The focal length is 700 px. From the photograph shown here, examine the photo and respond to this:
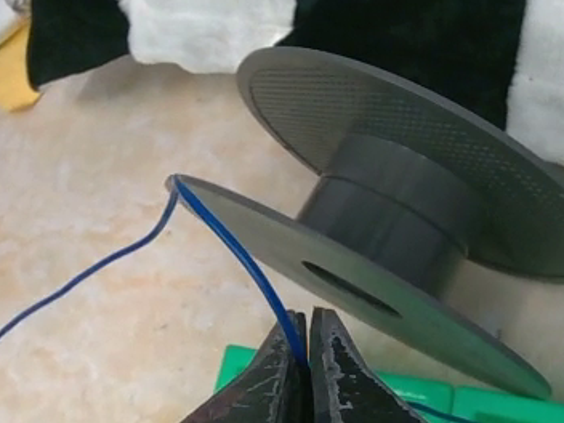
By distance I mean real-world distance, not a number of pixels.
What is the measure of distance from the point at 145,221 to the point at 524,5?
31.6cm

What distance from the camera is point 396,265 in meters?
0.295

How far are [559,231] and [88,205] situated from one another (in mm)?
368

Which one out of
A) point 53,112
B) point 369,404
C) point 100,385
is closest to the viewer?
point 369,404

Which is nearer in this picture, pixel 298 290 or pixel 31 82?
pixel 298 290

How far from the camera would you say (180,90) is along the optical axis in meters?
0.554

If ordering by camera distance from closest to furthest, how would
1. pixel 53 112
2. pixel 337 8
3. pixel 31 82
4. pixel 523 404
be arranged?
pixel 523 404
pixel 337 8
pixel 31 82
pixel 53 112

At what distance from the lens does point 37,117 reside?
23.69 inches

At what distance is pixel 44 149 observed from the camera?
0.584 metres

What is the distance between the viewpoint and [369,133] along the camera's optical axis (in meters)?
0.313

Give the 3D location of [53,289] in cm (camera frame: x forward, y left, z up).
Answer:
(52.5, 16.8, -5.8)

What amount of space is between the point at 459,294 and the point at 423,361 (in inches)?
1.80

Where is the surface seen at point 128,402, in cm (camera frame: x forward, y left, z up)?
(46.5, 10.1, -12.7)

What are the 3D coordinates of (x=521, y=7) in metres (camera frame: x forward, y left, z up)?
(0.300, -0.106, 0.090)

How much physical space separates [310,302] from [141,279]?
131mm

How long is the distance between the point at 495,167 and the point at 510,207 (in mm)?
40

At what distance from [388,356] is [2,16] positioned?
0.457 meters

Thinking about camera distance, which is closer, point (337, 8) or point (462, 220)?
point (462, 220)

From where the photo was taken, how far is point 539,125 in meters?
0.330

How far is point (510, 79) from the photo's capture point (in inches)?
12.69

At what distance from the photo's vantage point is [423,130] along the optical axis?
277 mm

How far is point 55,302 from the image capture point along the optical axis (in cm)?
51.9

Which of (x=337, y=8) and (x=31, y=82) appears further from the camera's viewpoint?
(x=31, y=82)
